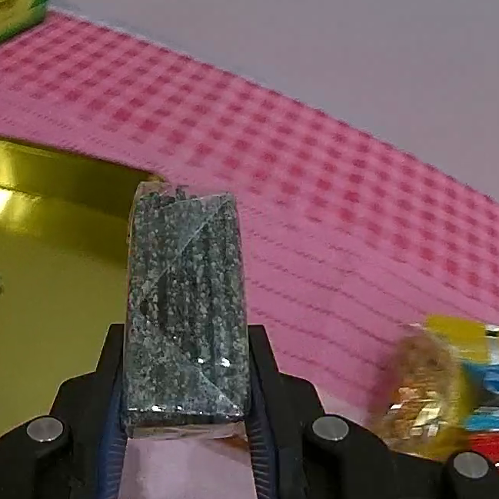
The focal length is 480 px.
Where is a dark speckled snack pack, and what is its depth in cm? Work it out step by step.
Location: (187, 304)
Endpoints: (126, 309), (245, 312)
Size in pixels = √((245 - 126)² + (312 - 309)²) = 119 px
Physical size ≈ 2.6 cm
Distance = focal length · physical size / size in pixels = 480 · 2.6 / 119 = 10.5 cm
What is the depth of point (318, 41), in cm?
43.3
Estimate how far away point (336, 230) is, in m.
0.355
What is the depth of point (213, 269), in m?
0.110
